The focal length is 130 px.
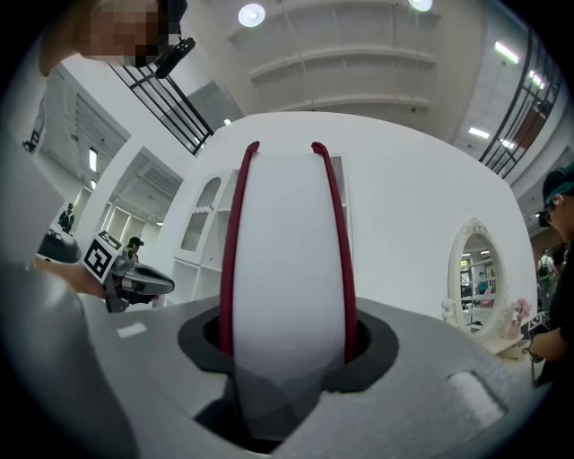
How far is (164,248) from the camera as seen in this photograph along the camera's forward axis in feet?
3.60

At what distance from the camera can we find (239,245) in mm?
72

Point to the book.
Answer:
[287, 259]

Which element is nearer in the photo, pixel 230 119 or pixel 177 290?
pixel 177 290

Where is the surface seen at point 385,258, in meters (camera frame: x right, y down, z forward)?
(0.486, 0.164, 0.577)

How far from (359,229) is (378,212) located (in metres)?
0.16

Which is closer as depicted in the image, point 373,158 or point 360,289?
point 360,289

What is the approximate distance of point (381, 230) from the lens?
2.071 ft

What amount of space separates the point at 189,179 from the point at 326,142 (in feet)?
5.51

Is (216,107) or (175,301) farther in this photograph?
(216,107)

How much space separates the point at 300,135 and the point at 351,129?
47.2cm

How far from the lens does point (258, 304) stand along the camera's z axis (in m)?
0.07

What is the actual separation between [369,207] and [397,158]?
51.7 cm

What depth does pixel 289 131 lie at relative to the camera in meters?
1.24

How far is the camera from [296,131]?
3.945 feet

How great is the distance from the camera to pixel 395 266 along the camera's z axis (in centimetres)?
54.6

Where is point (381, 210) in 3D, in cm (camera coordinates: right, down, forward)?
(53.2, -8.7, 67.0)

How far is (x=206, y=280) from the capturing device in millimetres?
629
